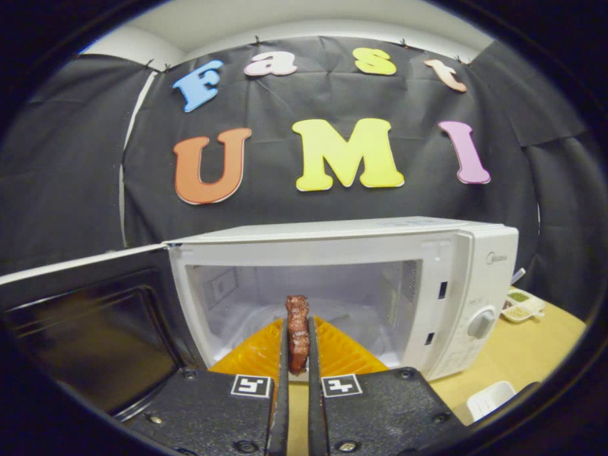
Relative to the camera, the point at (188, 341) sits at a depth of 20.9 cm.
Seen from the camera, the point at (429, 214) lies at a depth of 62.0 cm.
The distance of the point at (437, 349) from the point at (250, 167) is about 72.4 cm.
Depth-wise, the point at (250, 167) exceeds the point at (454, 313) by 49.5 cm.
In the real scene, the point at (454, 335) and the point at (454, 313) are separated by 3.6 cm, point to point.
